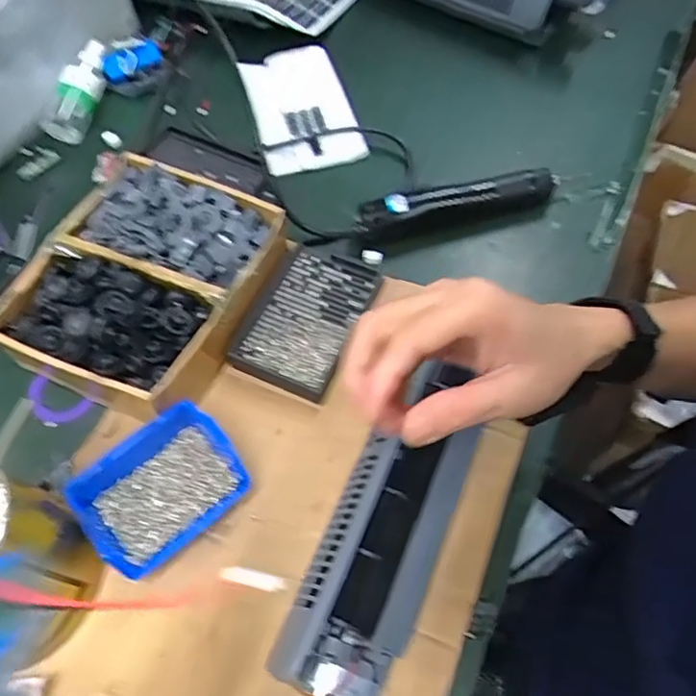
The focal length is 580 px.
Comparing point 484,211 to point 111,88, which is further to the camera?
point 111,88

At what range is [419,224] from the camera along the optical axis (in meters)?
0.578

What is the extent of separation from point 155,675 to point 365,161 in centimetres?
51.6

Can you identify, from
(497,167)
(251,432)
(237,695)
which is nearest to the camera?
(237,695)

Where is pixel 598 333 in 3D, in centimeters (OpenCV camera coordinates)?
(13.6, -0.8, 31.8)

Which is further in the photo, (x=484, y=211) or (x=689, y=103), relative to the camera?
(x=689, y=103)

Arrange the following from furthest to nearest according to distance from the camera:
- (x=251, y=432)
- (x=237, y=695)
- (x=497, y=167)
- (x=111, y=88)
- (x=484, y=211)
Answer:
1. (x=497, y=167)
2. (x=111, y=88)
3. (x=484, y=211)
4. (x=251, y=432)
5. (x=237, y=695)

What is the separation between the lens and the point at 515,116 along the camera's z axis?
3.134 ft

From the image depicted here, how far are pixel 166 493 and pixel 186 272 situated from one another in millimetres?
177

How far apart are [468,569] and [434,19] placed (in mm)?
749

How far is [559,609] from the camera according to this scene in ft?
1.613

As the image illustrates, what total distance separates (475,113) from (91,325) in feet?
2.424

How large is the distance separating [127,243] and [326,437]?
23.3 cm

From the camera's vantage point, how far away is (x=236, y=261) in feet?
1.594

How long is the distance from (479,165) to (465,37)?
0.884 ft

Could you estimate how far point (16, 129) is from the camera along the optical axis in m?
0.630

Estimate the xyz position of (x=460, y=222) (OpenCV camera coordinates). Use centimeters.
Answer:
(11.5, -12.7, 59.3)

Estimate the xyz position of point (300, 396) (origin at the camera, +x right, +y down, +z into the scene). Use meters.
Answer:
(-0.040, 0.041, 0.495)

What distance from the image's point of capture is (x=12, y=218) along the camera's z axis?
614 millimetres

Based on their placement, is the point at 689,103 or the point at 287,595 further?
the point at 689,103

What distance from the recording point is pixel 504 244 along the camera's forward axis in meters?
0.600

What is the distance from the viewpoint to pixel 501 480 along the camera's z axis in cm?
41.8

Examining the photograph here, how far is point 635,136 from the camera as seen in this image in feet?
3.494
